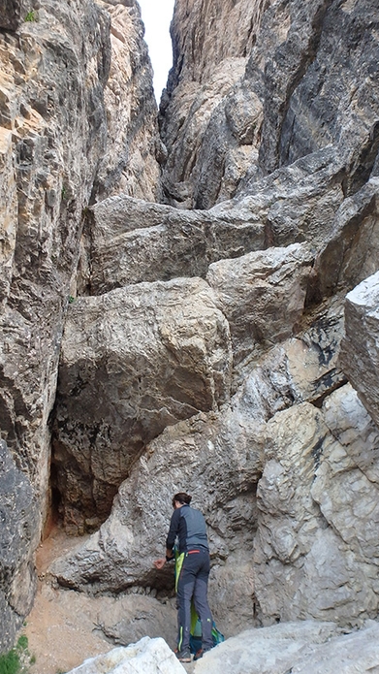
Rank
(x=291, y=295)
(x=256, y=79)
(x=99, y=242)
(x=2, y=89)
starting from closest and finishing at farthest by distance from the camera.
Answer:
1. (x=2, y=89)
2. (x=291, y=295)
3. (x=99, y=242)
4. (x=256, y=79)

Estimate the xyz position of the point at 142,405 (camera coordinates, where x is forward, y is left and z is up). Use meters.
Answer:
(8.30, 0.76, -1.12)

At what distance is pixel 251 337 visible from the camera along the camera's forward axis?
9095mm

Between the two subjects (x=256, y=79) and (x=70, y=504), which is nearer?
(x=70, y=504)

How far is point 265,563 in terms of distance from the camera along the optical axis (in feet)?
21.9

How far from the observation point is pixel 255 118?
18144mm

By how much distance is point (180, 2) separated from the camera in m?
32.4

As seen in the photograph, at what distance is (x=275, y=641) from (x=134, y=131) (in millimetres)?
16582

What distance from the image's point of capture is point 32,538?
22.4 feet

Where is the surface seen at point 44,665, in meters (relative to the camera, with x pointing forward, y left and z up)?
(5.76, 1.64, -3.71)

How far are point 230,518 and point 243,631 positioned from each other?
1.58 metres

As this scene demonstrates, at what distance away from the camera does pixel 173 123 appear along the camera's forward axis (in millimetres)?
26316

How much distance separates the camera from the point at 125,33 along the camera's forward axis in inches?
721

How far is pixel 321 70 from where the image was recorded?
1366 centimetres

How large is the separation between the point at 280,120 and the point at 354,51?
2808 mm

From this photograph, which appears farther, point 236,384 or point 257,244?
point 257,244

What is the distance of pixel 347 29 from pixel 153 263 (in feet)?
26.8

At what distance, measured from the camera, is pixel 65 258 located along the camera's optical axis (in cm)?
867

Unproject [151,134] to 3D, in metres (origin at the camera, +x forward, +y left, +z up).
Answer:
(20.23, 1.51, 8.08)

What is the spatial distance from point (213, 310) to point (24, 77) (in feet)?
14.5

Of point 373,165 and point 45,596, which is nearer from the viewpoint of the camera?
point 45,596

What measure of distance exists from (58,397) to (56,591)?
119 inches

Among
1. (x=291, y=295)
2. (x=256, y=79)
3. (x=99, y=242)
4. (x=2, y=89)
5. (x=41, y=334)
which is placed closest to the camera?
(x=2, y=89)
